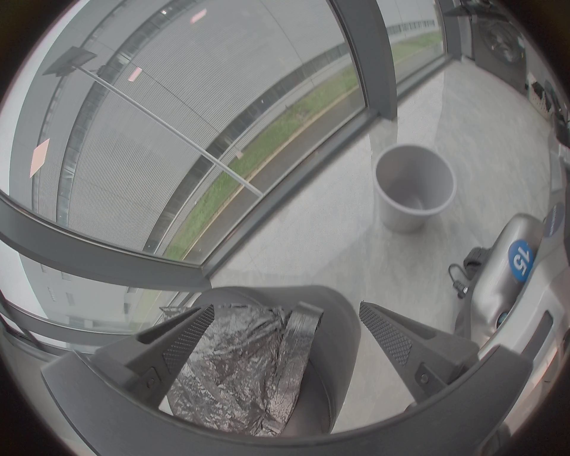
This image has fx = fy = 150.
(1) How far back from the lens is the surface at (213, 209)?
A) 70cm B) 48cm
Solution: A
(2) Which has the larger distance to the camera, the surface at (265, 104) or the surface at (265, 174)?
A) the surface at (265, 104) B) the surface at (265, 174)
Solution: B
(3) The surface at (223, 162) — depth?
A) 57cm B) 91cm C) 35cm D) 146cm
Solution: A
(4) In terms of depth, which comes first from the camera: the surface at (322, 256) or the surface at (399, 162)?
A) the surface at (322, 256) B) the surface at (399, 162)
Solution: B
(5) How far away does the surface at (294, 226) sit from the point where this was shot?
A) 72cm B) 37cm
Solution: A
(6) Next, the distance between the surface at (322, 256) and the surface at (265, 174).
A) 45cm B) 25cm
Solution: A
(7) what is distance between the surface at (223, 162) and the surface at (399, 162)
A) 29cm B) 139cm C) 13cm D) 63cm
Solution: D
